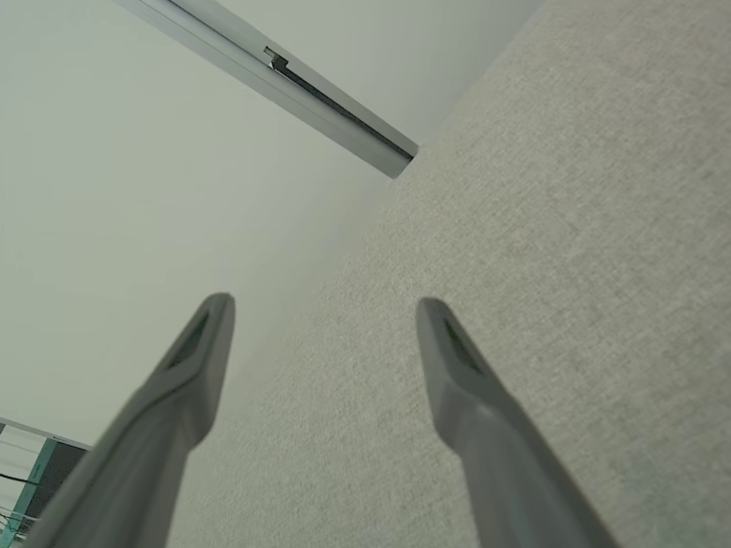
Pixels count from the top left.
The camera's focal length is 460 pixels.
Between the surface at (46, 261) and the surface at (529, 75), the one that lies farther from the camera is the surface at (46, 261).
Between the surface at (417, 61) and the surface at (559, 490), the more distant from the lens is the surface at (417, 61).
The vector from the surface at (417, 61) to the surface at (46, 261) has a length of 69.3 cm.
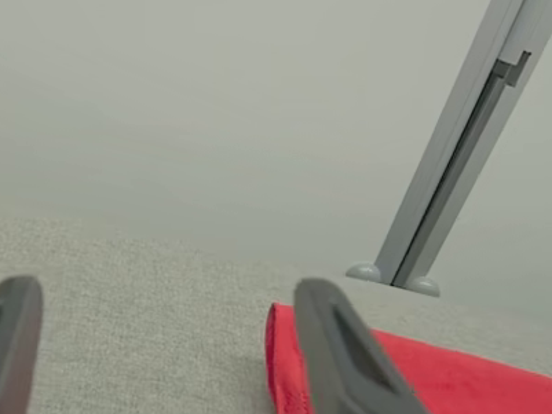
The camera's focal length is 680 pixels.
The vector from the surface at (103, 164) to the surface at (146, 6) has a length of 17.1 cm.
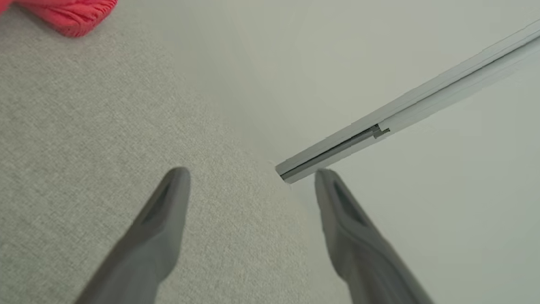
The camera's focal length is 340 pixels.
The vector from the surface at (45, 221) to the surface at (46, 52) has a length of 12.1 cm.
